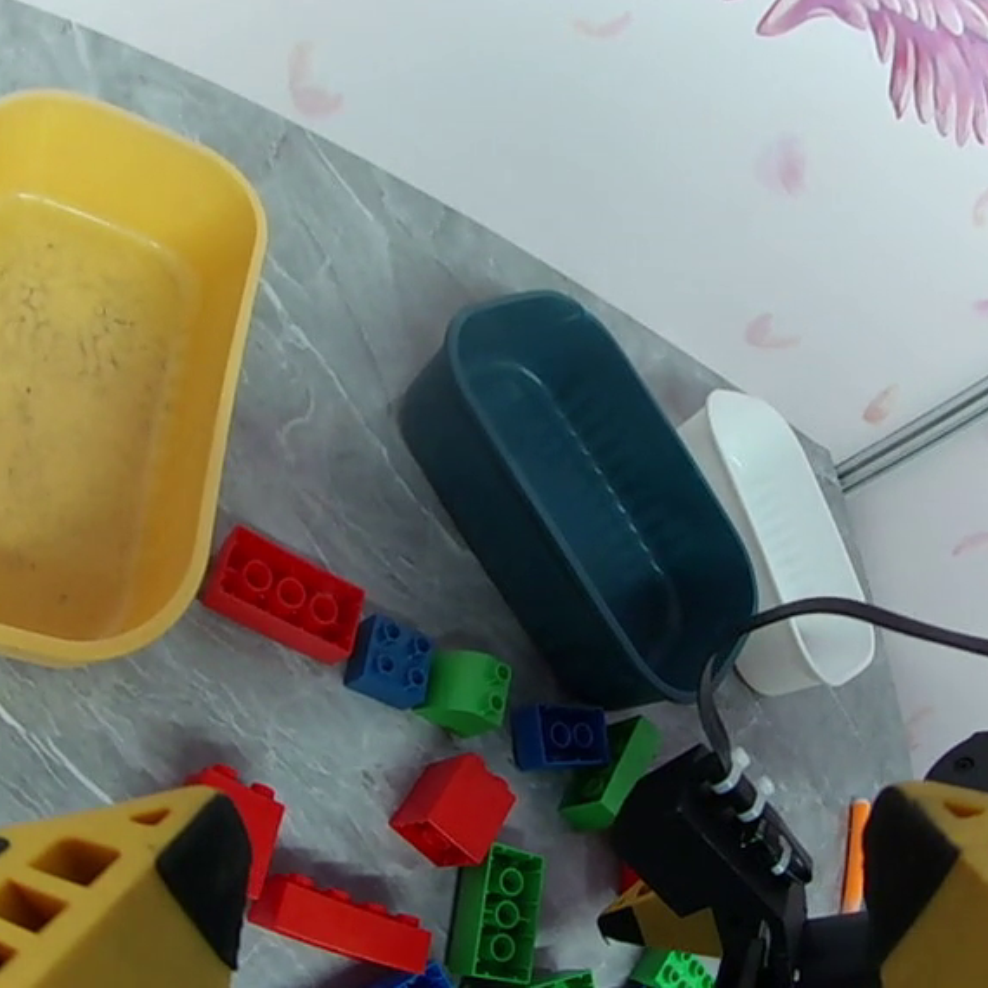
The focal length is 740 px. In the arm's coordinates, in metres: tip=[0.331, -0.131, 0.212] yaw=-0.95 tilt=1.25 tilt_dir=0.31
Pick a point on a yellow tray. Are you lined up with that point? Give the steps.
Yellow tray: at (77, 250)
Going straight down, the gripper lands at: (179, 860)
Gap right in the picture ~ -0.134 m
Gap up in the picture ~ 0.244 m
Picture right, in the arm's axes = (cos(yaw), sin(yaw)) = (cos(-0.95), sin(-0.95)) = (0.582, -0.813)
Picture up, in the arm's axes = (-sin(yaw), cos(yaw)) = (0.813, 0.582)
Move = gap right * picture right + gap up * picture up = -0.134 * (0.582, -0.813) + 0.244 * (0.813, 0.582) = (0.120, 0.251) m
New position = tip + move = (0.331, -0.131) + (0.120, 0.251) = (0.451, 0.120) m
Length of the move = sqrt(0.120**2 + 0.251**2) = 0.278 m
Lined up (within 0.02 m)? 0.278 >= 0.02, so no
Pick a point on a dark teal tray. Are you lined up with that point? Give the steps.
Dark teal tray: at (534, 430)
Going straight down, the gripper lands at: (179, 860)
Gap right in the picture ~ 0.165 m
Gap up in the picture ~ 0.295 m
Picture right, in the arm's axes = (cos(yaw), sin(yaw)) = (cos(-0.95), sin(-0.95)) = (0.582, -0.813)
Picture up, in the arm's axes = (-sin(yaw), cos(yaw)) = (0.813, 0.582)
Move = gap right * picture right + gap up * picture up = 0.165 * (0.582, -0.813) + 0.295 * (0.813, 0.582) = (0.336, 0.038) m
New position = tip + move = (0.331, -0.131) + (0.336, 0.038) = (0.667, -0.093) m
Length of the move = sqrt(0.336**2 + 0.038**2) = 0.338 m
Lined up (within 0.02 m)? 0.338 >= 0.02, so no
